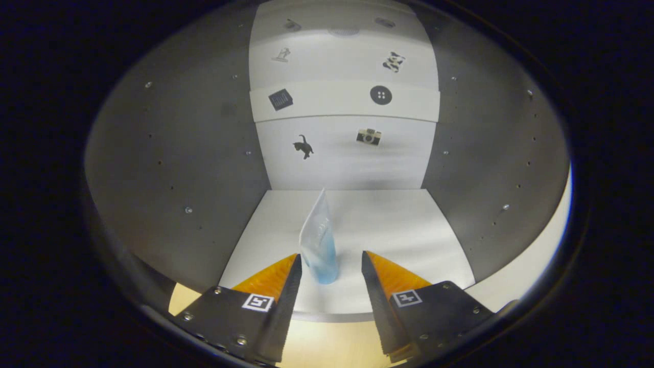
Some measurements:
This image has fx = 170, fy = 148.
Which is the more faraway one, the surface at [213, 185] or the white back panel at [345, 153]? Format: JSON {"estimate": "white back panel at [345, 153]"}
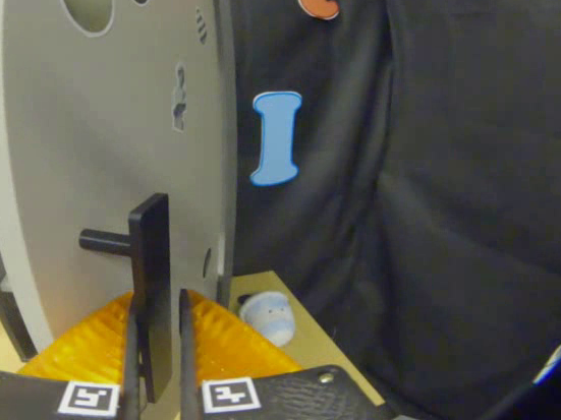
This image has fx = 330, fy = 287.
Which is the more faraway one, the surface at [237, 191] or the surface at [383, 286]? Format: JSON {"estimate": "surface at [383, 286]"}
